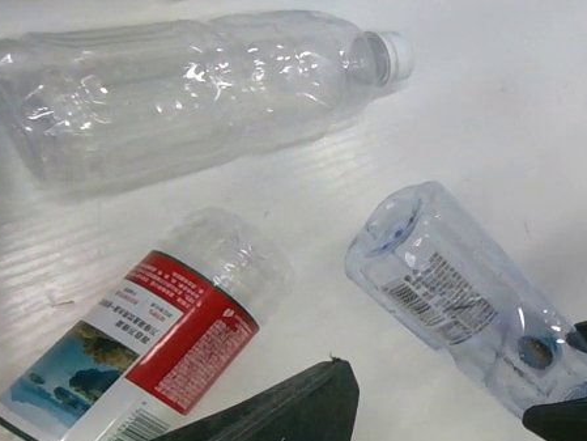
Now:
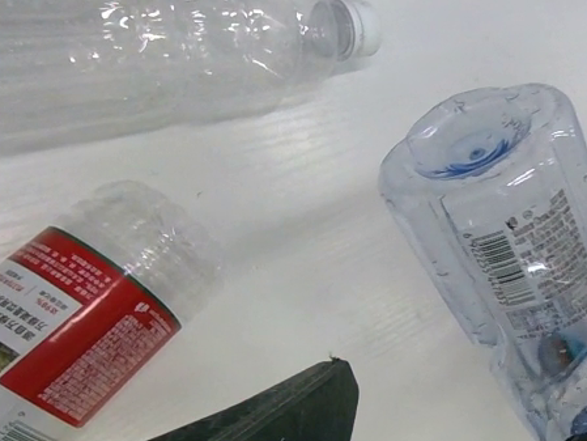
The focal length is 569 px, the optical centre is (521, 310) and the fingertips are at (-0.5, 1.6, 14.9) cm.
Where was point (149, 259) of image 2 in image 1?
[231, 272]
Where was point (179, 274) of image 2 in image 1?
[256, 283]
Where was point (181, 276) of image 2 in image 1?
[257, 285]
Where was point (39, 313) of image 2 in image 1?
[152, 321]
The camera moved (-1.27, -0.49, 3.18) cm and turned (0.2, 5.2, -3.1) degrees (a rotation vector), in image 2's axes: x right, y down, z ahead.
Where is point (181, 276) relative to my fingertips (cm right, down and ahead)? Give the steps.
Same point in image 1: (257, 285)
Lens distortion: small, but the parallax is too slight for a reliable depth
Depth by eye ≈ 24.0 cm
Right of the camera ≈ -14.5 cm
Down from the camera ≈ -1.4 cm
From the fingertips = (right, down, depth) - fingertips = (-14.5, -1.4, 24.0) - (-0.5, 1.6, 14.9) = (-14.0, -3.0, 9.1) cm
Is that point where the fingertips would close? no
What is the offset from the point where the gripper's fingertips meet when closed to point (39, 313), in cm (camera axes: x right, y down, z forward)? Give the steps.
Same point in image 1: (152, 321)
Lens distortion: small
With the camera's turn undone = (152, 321) rotated by (-0.2, -5.2, 3.1) degrees = (74, 301)
Shift in x = 74 - 39 = 35 px
Pixels from centre = 74 - 521 = -447 px
Depth = (focal length × move right - pixels from centre × move ahead) / shift = (569 × (-1.27) - (-447) × 3.18) / 35 = (-722.63 - (-1421.46)) / 35 = 698.83 / 35 = 20.0 cm
Right of the camera ≈ -17.2 cm
Down from the camera ≈ 0.1 cm
From the fingertips = (right, down, depth) - fingertips = (-17.2, 0.1, 20.0) - (-0.5, 1.6, 14.9) = (-16.7, -1.5, 5.1) cm
Is that point where the fingertips would close? no
